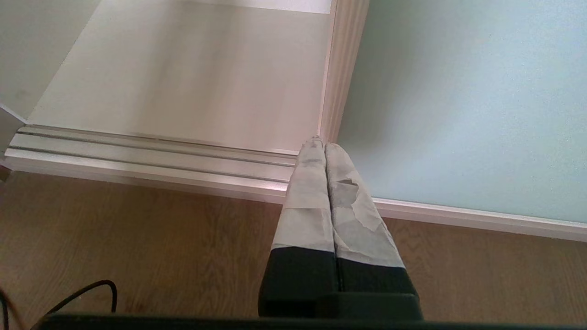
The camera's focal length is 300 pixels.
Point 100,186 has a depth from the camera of 734 millimeters.
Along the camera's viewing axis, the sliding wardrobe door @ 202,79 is 779 millimeters out.
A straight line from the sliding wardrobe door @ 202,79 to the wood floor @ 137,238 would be 424 millimeters long.
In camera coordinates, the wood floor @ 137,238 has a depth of 682 millimeters.
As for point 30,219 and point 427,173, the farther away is point 30,219.
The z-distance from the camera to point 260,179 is 676 millimeters.
